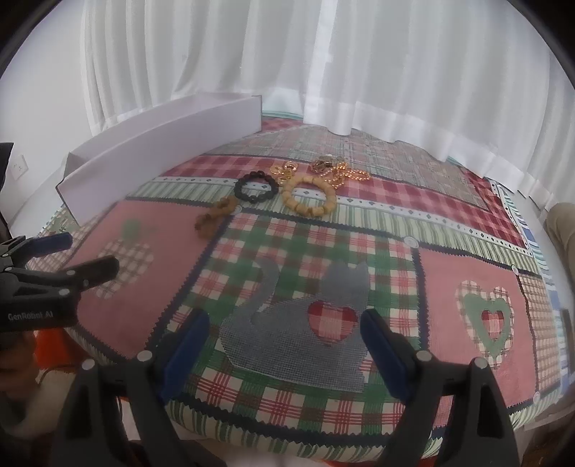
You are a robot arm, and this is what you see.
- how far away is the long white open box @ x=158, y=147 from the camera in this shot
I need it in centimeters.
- 34 cm
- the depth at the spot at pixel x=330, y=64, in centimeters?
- 41 cm
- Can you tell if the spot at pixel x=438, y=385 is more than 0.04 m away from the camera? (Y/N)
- Y
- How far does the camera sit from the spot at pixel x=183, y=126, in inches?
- 14 in
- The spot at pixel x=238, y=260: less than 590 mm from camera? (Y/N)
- Y
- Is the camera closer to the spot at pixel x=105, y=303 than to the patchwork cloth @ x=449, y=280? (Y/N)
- Y
